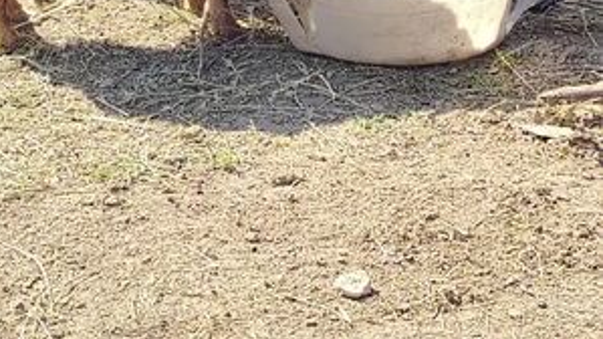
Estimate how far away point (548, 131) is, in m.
4.859
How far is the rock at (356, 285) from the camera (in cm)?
382.0
